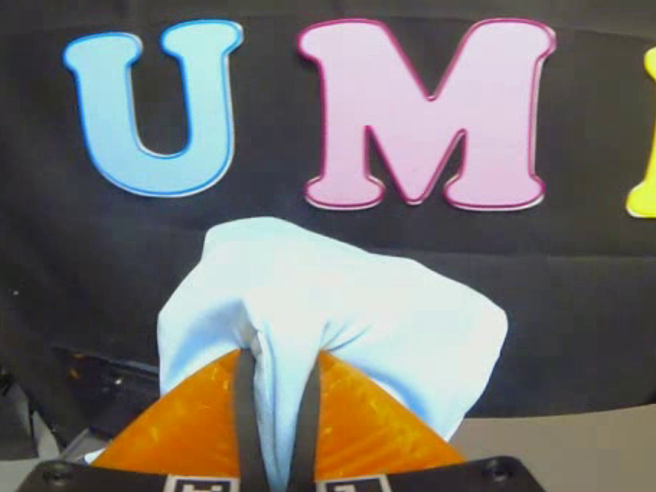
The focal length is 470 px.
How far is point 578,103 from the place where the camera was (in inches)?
23.02

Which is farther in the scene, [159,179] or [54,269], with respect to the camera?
[54,269]

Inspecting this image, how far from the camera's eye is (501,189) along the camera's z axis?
0.666 meters

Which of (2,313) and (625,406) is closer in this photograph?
(625,406)

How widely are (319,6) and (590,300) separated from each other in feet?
2.281

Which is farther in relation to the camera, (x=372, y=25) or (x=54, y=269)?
(x=54, y=269)

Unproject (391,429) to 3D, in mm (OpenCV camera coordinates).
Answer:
(16, 50, 104)

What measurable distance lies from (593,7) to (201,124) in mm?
637

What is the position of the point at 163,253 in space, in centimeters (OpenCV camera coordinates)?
(-29.4, 2.3, 82.1)

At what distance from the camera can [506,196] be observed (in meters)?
0.669

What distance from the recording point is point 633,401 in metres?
0.805

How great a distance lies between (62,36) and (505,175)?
2.591 feet

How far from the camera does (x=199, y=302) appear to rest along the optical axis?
0.525 feet

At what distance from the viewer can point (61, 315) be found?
96.2 cm

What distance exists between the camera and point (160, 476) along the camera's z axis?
0.246 ft

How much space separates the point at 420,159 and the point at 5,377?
1256 millimetres

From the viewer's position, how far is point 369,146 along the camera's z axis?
0.670 m
